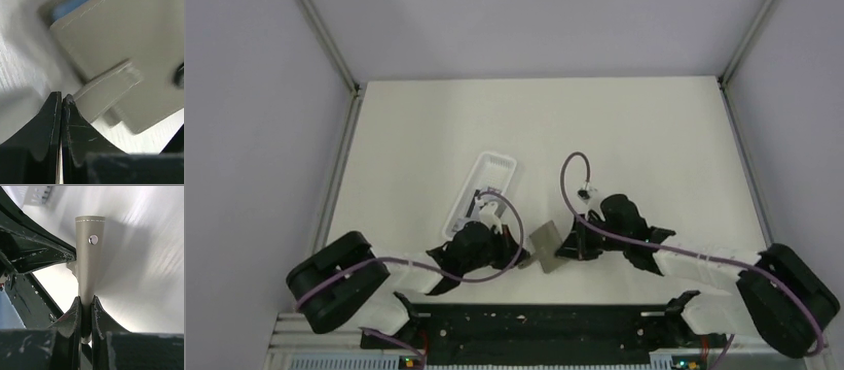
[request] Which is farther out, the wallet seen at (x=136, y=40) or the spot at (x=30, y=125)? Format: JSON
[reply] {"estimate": "wallet seen at (x=136, y=40)"}
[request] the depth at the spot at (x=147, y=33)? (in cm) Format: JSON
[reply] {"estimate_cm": 14.1}
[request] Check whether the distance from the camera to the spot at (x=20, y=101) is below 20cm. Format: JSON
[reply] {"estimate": true}
